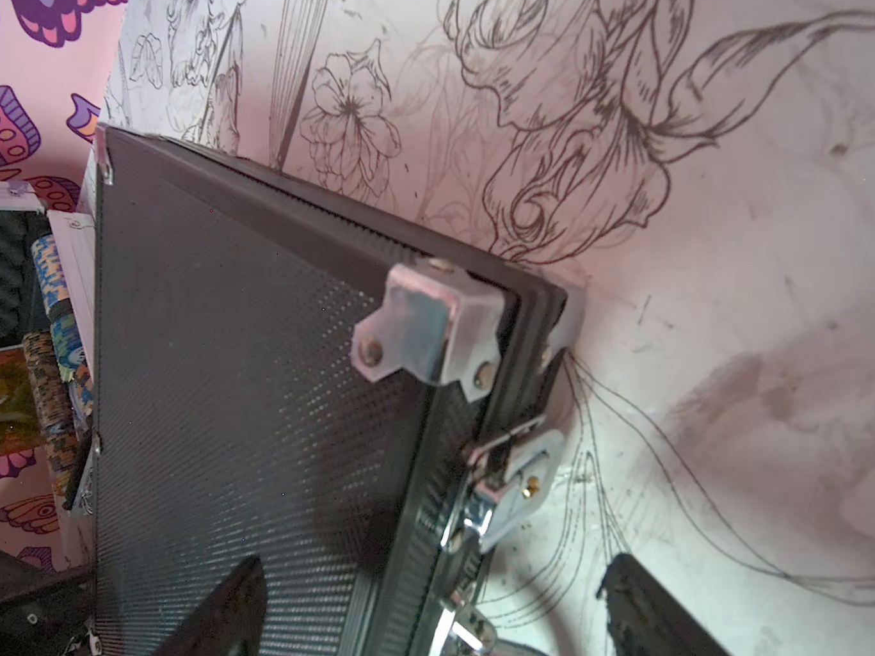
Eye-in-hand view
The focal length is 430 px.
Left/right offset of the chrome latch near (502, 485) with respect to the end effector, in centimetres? right: 1.4
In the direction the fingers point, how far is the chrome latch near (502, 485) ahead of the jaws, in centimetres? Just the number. 1.0
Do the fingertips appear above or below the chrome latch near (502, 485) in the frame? below
